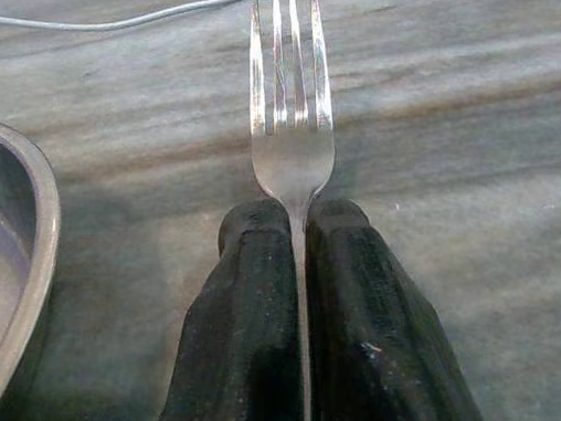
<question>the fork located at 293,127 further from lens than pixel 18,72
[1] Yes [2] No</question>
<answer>2</answer>
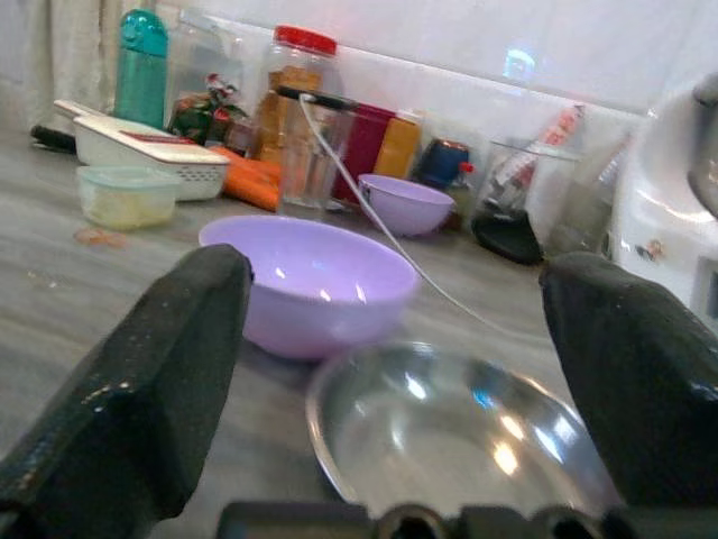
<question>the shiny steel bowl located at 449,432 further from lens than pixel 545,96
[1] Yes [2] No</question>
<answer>2</answer>
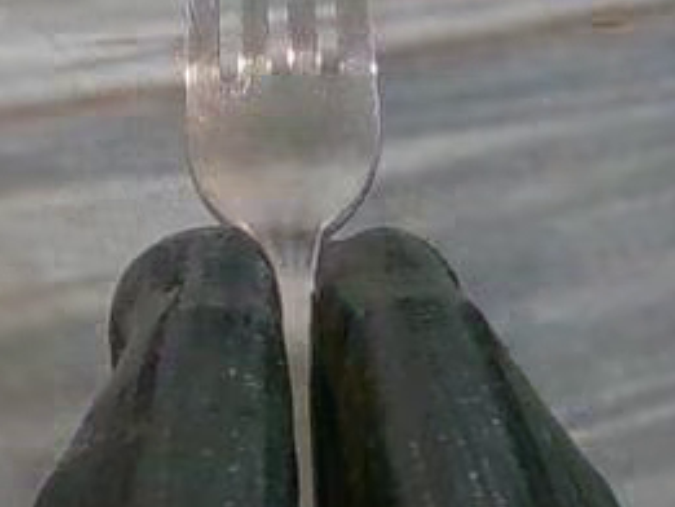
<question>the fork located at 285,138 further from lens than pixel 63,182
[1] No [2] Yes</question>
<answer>1</answer>
